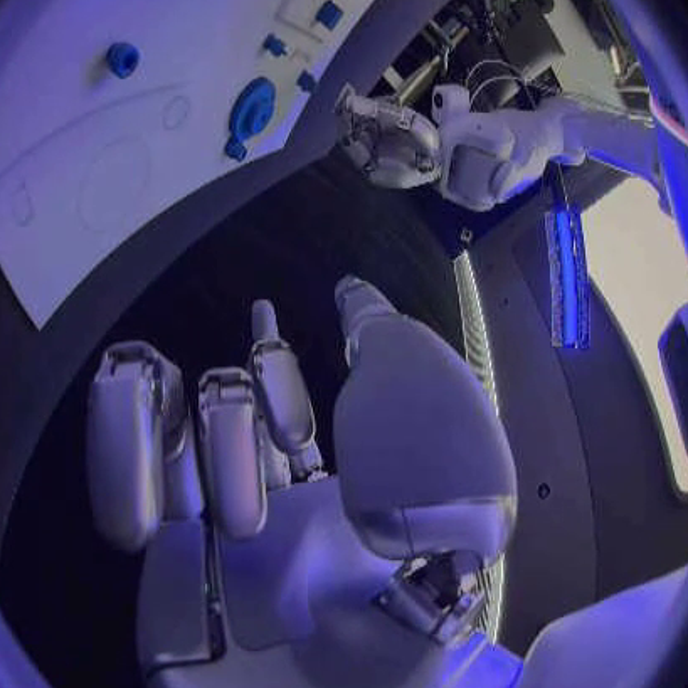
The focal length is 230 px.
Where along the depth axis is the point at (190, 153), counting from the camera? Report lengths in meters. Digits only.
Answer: 0.155
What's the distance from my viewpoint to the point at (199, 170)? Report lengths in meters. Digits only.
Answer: 0.185
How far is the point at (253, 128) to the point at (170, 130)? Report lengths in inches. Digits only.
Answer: 3.9
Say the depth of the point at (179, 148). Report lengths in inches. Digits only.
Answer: 5.4
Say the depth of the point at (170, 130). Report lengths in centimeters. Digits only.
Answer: 11.4
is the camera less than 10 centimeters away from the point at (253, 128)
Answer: nope
